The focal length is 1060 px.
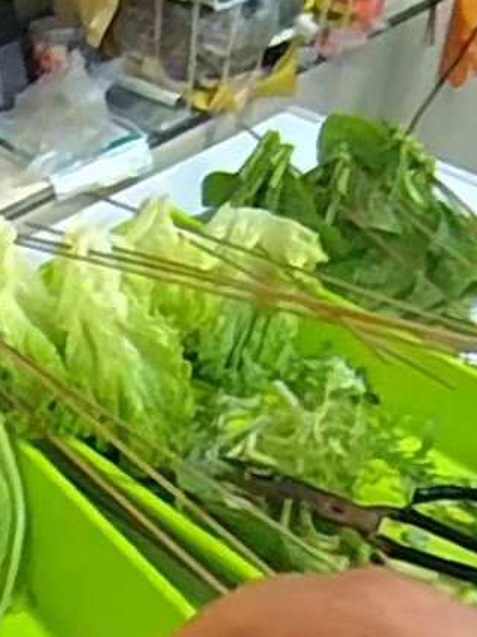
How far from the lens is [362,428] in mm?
761

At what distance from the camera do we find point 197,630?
383mm

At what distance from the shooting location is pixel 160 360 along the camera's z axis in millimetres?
734

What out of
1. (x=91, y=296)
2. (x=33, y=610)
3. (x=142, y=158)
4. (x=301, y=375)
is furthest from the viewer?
(x=142, y=158)

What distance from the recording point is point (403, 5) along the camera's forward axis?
1.71 m

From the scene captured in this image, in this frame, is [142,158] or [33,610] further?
[142,158]

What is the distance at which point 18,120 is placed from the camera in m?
1.15

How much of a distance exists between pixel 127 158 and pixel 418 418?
1.673ft

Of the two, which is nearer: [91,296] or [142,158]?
[91,296]

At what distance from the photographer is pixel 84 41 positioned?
1180 millimetres

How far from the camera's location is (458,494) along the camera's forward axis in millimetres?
719

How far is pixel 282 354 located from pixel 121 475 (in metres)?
0.20

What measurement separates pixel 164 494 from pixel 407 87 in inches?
53.58

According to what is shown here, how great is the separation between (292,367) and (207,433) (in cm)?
9.7

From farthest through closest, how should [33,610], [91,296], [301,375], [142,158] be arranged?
[142,158], [301,375], [91,296], [33,610]

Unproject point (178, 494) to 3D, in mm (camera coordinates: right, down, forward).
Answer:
(-37, 105, 650)

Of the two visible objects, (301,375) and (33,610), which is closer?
(33,610)

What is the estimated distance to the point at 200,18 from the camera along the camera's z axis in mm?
1154

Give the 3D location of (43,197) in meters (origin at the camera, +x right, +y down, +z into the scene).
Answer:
(-0.203, -0.126, 1.083)

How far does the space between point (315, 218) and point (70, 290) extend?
27.8 cm

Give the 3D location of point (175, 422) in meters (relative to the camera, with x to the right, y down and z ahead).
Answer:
(-0.044, 0.070, 0.728)

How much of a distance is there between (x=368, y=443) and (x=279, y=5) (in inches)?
25.34

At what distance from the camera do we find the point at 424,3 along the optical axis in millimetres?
1651
